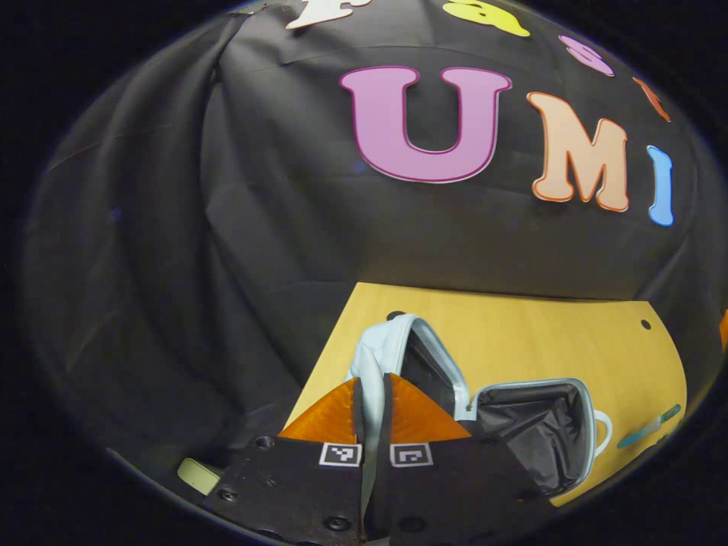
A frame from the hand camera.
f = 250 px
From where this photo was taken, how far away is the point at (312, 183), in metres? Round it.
Around 0.51 m
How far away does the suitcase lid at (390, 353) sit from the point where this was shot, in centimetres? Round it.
Around 16 cm
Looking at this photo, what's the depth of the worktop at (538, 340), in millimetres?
Around 439 mm
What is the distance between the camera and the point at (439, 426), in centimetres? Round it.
Around 8 cm
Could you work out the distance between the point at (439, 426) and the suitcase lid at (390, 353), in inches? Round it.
Around 3 in
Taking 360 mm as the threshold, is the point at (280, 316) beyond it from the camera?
Yes
